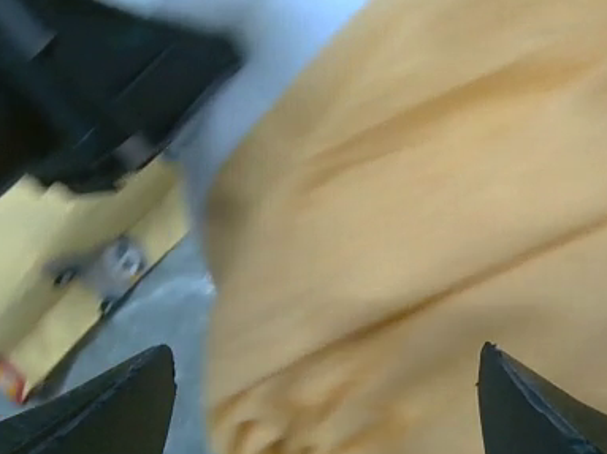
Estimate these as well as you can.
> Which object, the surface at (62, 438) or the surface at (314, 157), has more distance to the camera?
The surface at (314, 157)
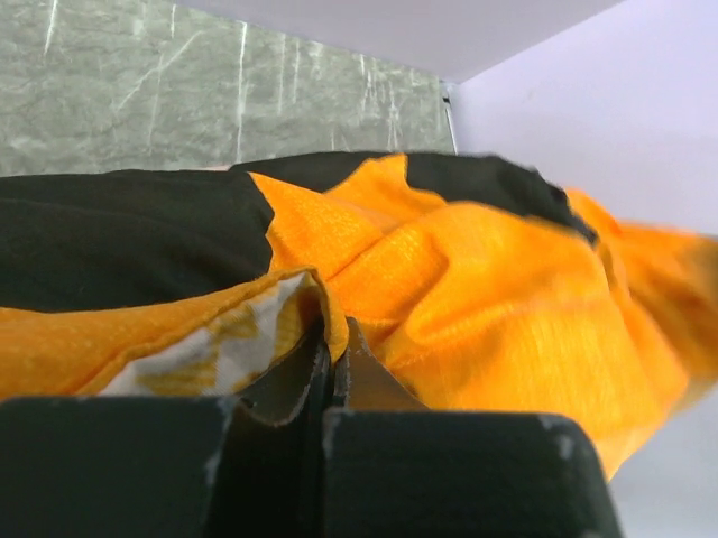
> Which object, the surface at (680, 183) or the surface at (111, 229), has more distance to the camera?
The surface at (680, 183)
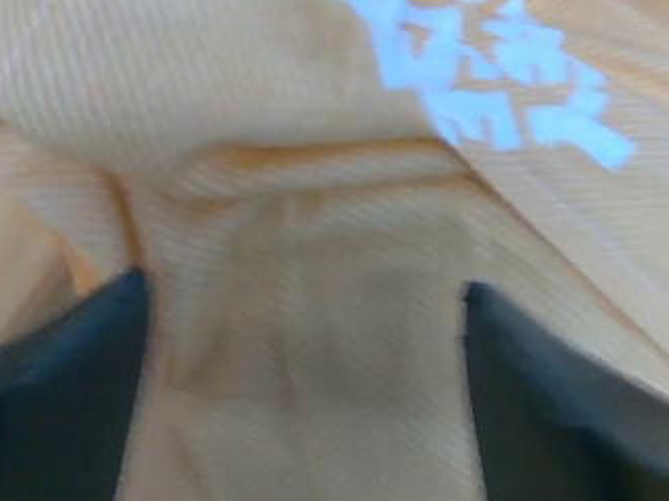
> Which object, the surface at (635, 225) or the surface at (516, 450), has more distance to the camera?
The surface at (635, 225)
